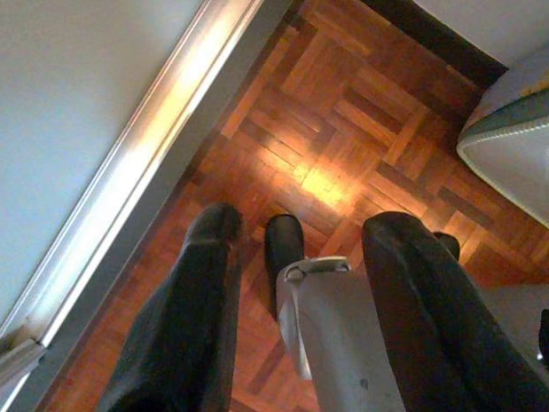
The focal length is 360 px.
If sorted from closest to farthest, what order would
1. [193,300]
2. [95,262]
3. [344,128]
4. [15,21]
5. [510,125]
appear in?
[193,300], [15,21], [510,125], [95,262], [344,128]

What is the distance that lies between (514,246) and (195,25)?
0.668m

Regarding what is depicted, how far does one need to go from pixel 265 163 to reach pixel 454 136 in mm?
349

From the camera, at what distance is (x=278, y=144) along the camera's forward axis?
25.39 inches

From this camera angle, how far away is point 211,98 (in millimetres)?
544

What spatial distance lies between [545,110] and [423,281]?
464 millimetres

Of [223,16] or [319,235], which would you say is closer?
[223,16]

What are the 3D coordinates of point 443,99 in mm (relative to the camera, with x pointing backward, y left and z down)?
(-647, -307, -194)

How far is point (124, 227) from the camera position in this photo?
548mm

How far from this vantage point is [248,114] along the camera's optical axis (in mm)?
638

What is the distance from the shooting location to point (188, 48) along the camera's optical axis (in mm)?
478

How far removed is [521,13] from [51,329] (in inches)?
31.60

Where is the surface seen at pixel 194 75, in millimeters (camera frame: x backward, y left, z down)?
(-499, 110, -181)

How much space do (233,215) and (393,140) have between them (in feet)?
2.002

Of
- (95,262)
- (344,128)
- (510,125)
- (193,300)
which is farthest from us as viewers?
(344,128)

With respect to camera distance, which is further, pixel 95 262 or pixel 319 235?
pixel 319 235

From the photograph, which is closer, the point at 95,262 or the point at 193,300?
the point at 193,300

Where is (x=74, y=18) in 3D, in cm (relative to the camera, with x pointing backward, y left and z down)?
(-26.1, 14.5, -13.6)

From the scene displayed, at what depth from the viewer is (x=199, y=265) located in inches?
2.75

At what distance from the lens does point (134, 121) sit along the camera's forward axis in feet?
1.611

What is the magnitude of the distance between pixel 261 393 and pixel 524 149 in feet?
1.933

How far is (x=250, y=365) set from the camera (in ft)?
2.189

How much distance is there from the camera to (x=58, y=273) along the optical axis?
1.711 feet
